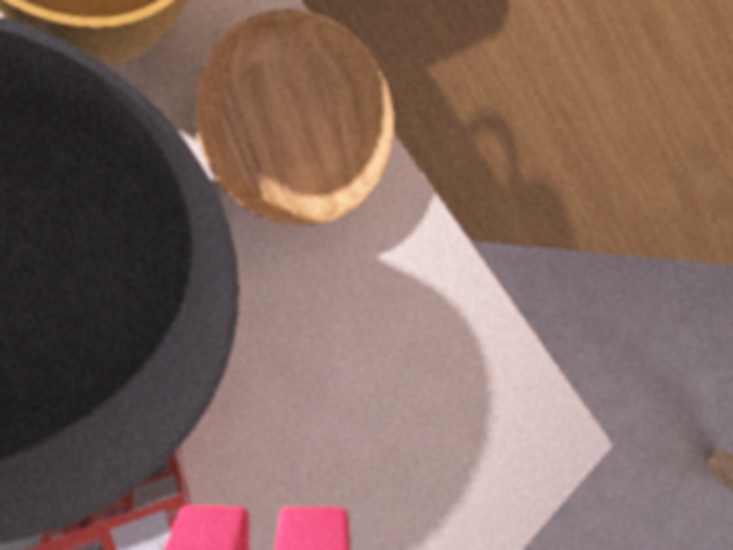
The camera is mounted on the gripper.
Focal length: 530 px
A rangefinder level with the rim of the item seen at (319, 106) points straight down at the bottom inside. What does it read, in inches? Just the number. 1
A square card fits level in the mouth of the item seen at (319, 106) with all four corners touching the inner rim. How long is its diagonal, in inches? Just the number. 4
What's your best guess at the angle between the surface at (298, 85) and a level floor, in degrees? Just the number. 0
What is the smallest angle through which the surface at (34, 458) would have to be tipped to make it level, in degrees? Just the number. 87
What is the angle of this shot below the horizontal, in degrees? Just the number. 65
